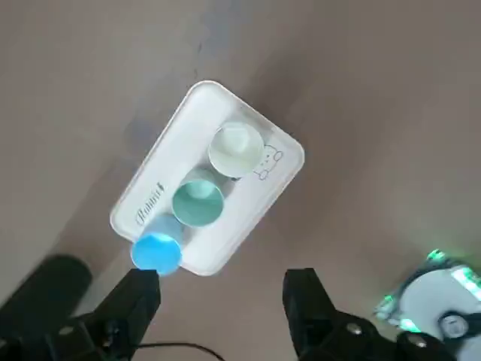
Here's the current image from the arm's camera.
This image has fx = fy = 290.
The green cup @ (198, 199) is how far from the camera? ~48.7 centimeters
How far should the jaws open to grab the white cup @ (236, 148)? ~7.6 centimeters
